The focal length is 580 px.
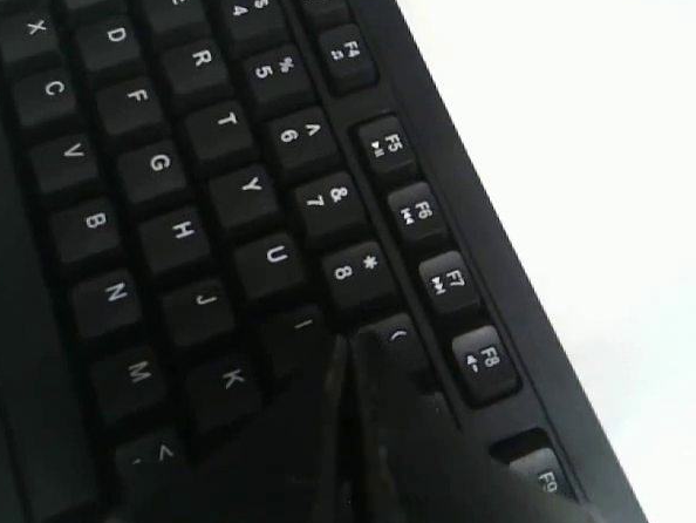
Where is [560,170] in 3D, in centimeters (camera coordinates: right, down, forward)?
(6.0, -2.6, 16.4)

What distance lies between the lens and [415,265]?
0.448 feet

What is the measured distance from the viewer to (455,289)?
0.439 feet

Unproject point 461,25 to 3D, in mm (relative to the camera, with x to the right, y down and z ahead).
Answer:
(34, -72, 175)

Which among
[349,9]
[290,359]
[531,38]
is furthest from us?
[531,38]

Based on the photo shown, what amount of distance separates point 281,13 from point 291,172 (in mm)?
46

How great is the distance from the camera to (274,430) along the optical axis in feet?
0.256

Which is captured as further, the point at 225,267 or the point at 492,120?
the point at 492,120

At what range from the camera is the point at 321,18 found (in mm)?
150

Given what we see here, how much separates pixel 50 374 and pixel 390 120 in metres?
0.098

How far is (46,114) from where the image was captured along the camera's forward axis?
14.2cm

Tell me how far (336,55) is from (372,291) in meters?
0.062

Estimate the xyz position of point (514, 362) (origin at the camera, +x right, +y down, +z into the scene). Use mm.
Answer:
(38, 23, 133)

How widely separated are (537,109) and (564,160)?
0.056 ft

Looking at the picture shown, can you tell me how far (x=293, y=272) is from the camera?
0.135 metres

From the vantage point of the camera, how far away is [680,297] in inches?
6.03

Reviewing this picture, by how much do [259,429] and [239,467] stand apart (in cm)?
1.1

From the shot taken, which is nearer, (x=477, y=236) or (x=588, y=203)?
(x=477, y=236)

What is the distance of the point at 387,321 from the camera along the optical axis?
0.131m

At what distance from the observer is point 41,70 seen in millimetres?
146

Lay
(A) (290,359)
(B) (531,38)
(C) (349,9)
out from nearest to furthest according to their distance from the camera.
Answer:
(A) (290,359), (C) (349,9), (B) (531,38)

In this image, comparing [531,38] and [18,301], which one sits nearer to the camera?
[18,301]

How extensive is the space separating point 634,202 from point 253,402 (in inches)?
4.50
